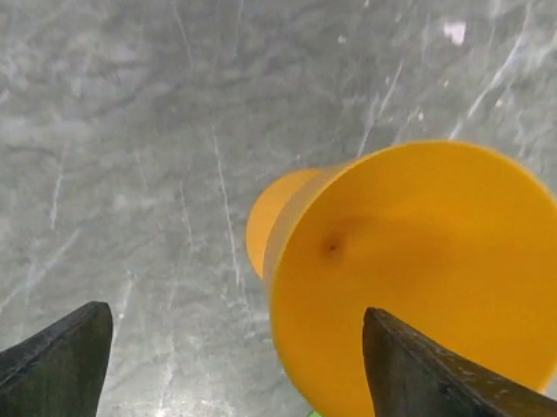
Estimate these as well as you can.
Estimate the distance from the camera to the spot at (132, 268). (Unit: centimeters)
approx. 29.2 centimetres
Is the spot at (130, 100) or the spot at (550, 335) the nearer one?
the spot at (550, 335)
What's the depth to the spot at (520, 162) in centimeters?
approx. 31.8 centimetres
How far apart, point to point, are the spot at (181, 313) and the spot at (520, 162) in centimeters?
approx. 21.2 centimetres
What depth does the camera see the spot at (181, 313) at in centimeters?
approx. 29.7 centimetres
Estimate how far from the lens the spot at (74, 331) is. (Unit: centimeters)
approx. 11.3 centimetres
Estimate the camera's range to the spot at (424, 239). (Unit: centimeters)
approx. 20.4 centimetres
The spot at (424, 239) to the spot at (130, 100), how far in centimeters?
approx. 17.1 centimetres
